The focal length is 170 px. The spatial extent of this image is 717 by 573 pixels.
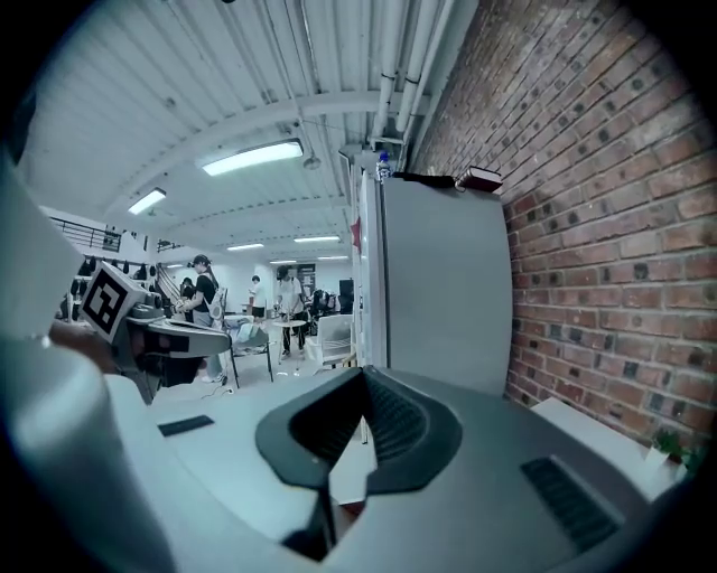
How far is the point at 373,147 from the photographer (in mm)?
1447

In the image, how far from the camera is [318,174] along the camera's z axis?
2.295 m

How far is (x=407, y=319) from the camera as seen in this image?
49.6cm

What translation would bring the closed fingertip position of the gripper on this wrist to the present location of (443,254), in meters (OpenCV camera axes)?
(0.267, -0.151, 0.400)

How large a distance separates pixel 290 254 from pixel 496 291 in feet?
13.627

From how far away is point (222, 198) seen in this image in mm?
2505

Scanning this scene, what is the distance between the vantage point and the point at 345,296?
3891mm

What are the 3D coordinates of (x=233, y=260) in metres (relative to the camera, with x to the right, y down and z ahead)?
(-3.338, -0.661, 3.812)

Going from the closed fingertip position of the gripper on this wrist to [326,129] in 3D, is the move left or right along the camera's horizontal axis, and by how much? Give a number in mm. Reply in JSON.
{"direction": "left", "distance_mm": 383}

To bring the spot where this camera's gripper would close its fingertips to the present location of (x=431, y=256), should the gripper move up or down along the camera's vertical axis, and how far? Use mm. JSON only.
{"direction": "up", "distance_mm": 143}

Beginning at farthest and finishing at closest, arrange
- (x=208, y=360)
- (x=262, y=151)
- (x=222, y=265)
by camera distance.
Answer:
(x=222, y=265) → (x=208, y=360) → (x=262, y=151)

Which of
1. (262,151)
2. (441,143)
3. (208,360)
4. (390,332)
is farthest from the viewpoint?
(208,360)

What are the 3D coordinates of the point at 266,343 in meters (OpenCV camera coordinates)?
(-1.179, 0.714, 1.886)

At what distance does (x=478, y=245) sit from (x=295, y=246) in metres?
4.039

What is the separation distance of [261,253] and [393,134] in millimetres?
3898

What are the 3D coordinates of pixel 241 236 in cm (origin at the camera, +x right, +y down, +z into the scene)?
(-311.7, -127.0, 380.0)

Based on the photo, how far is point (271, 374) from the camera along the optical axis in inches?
77.85

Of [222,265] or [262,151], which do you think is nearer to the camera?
[262,151]

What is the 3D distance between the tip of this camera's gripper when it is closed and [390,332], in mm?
407

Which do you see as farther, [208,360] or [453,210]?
[208,360]

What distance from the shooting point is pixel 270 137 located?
1.456 m

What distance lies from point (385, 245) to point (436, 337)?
1.073 feet

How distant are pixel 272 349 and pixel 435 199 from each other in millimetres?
3503

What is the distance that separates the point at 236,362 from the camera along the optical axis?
227.1cm

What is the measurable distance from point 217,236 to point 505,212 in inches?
220.35

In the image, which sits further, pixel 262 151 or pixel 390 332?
pixel 262 151

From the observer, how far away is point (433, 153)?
1161 millimetres
